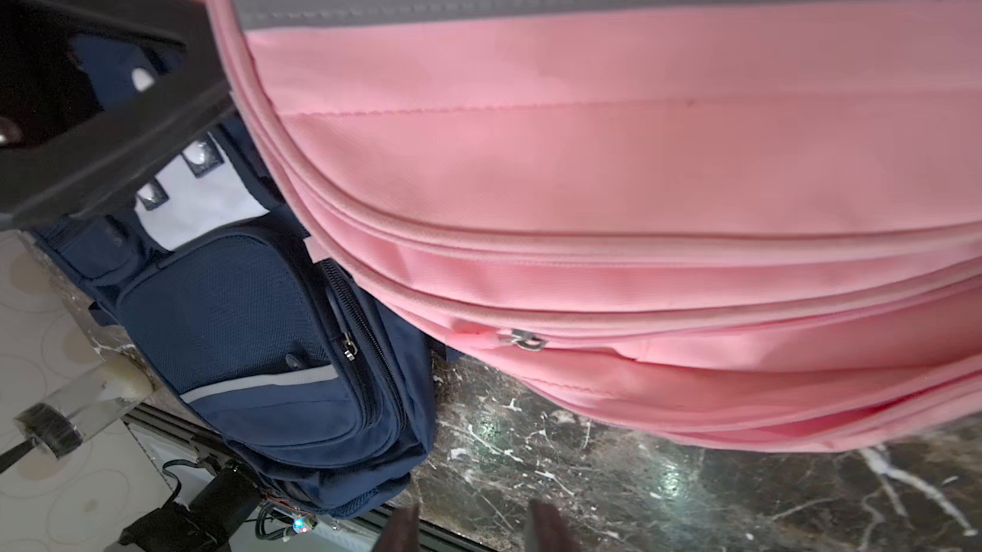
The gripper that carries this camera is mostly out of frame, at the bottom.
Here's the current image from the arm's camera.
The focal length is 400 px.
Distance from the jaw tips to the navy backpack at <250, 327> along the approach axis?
7.1 in.
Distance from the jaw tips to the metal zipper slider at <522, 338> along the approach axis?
2.5 in.
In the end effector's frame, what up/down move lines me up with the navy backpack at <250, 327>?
2.1 in down.
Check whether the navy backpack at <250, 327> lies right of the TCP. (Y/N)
N.
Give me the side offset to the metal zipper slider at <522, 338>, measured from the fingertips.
0.7 in to the right.
